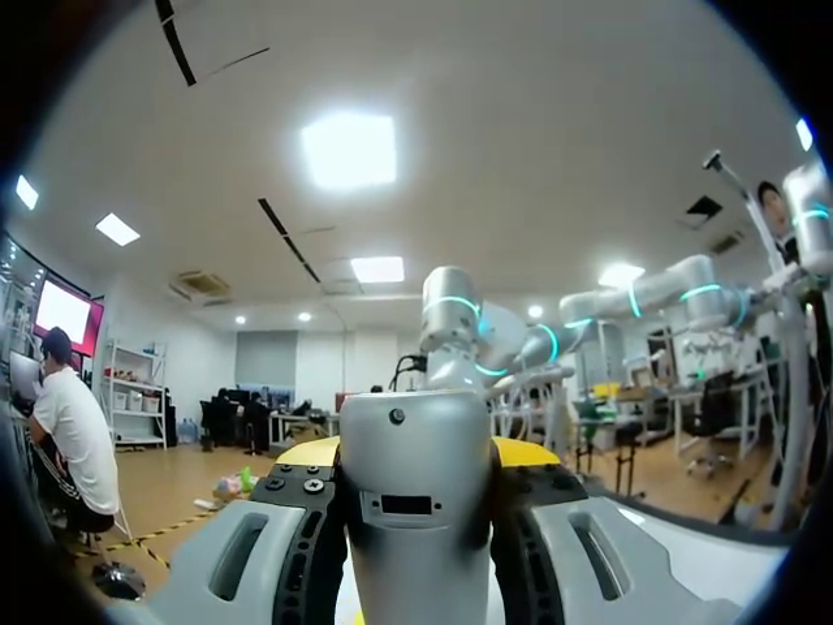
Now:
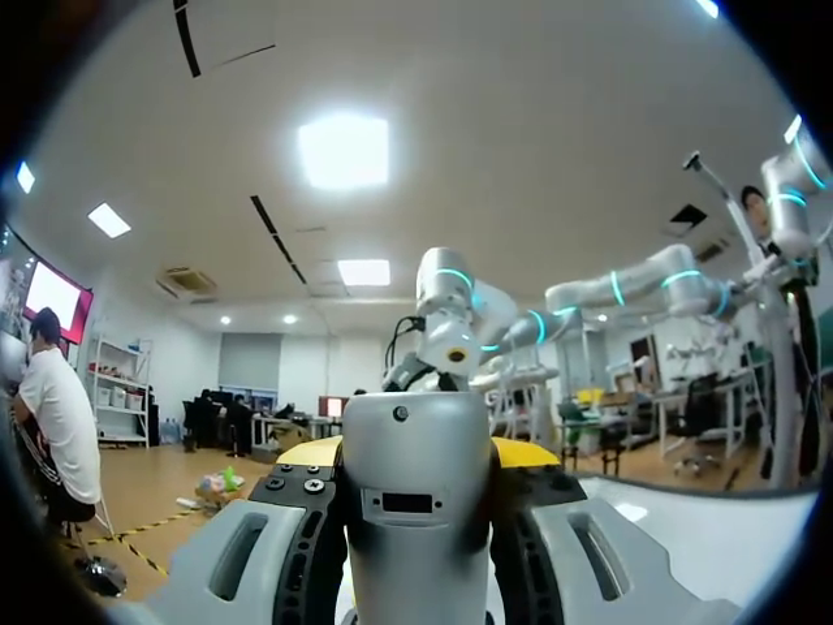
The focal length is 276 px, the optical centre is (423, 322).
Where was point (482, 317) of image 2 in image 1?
[489, 343]
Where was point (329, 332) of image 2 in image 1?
[345, 328]
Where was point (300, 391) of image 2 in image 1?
[317, 387]
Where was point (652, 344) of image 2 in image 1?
[669, 338]
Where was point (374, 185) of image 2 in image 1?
[382, 184]
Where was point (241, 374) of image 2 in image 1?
[258, 372]
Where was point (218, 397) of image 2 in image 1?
[235, 396]
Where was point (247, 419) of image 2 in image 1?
[265, 418]
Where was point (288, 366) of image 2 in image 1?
[304, 363]
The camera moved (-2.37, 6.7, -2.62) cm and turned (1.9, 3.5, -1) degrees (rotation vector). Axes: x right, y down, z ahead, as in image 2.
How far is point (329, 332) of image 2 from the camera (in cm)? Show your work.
In image 1: (345, 328)
Lens distortion: small
Corrected for the turn = (345, 328) rotated by (-1.9, -3.5, 1) degrees = (326, 336)
Shift in y = 336 - 332 = 4 px, too small to triangulate
Depth ≈ 489.1 cm
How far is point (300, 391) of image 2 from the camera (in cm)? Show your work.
In image 1: (317, 387)
Lens distortion: too large to triangulate
Depth ≈ 450.9 cm
